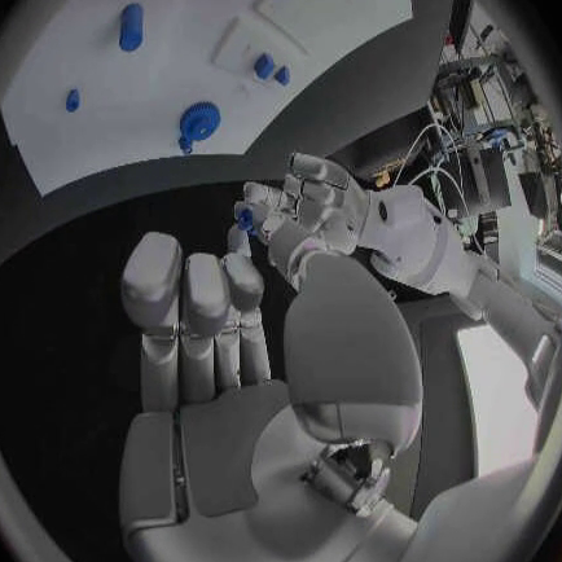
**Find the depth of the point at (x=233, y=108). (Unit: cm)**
21.2 cm

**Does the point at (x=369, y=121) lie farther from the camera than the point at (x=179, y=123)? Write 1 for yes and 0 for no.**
1

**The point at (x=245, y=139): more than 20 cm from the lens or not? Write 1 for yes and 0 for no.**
1

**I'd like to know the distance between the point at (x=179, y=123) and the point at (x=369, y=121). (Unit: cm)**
52.4 cm

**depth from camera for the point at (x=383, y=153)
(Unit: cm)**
104.4 cm

